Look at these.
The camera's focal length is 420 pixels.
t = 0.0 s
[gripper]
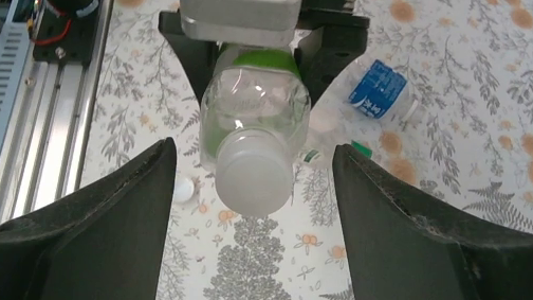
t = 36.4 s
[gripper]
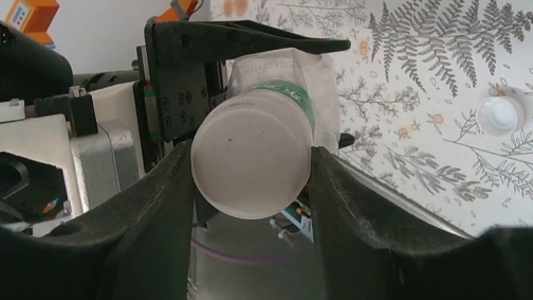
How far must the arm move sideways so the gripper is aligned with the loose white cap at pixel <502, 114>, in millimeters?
Looks like 190 mm to the right.
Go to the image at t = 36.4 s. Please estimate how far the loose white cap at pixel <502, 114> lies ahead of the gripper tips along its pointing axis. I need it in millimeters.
That'd be 118 mm.
